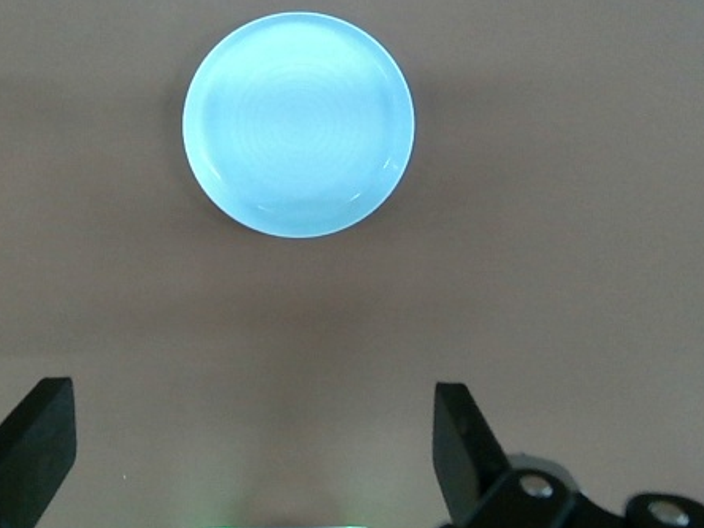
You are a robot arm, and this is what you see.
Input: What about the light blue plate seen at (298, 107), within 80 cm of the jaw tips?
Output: yes
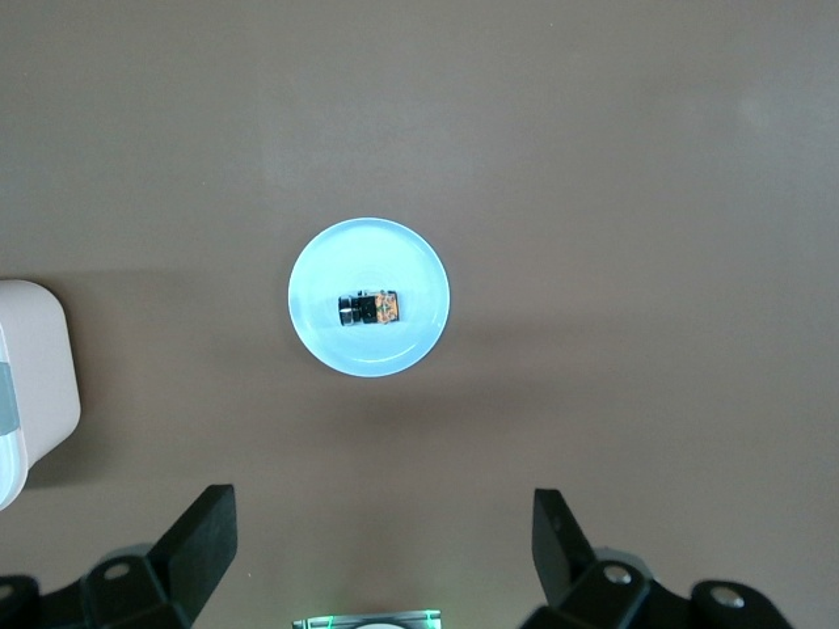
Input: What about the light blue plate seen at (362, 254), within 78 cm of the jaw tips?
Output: yes
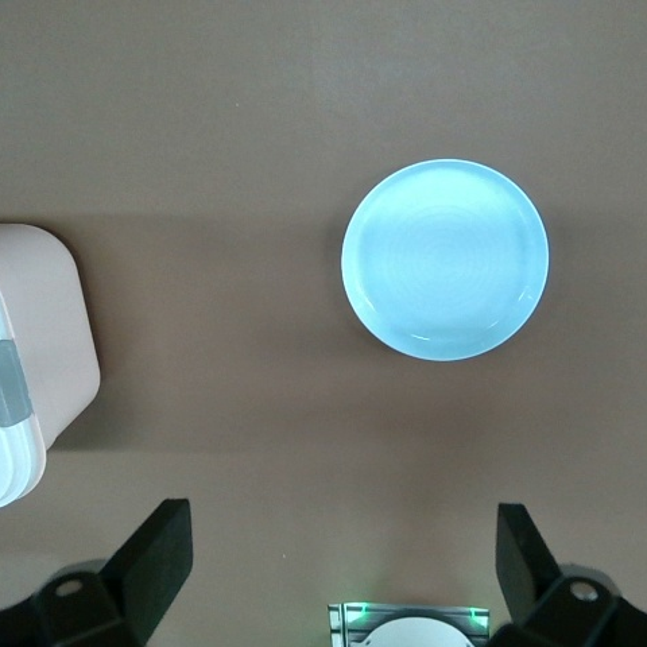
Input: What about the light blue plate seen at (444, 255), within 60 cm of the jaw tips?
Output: yes
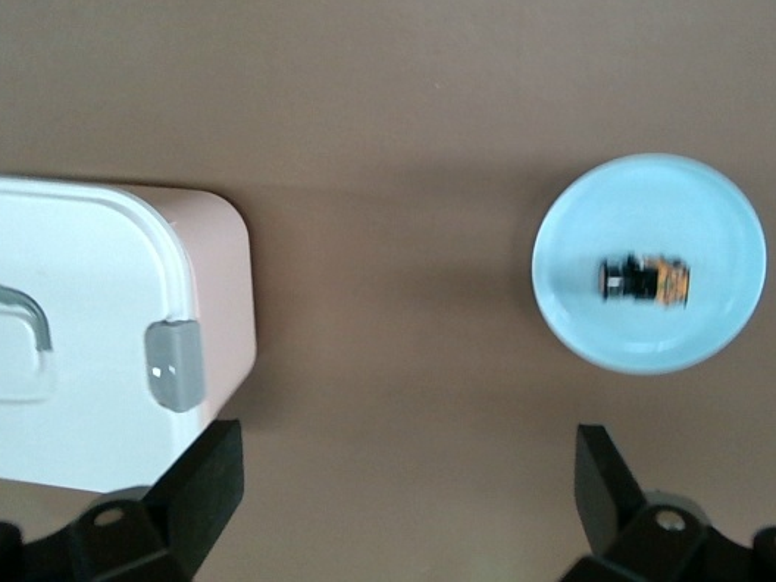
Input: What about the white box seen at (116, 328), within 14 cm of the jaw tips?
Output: no
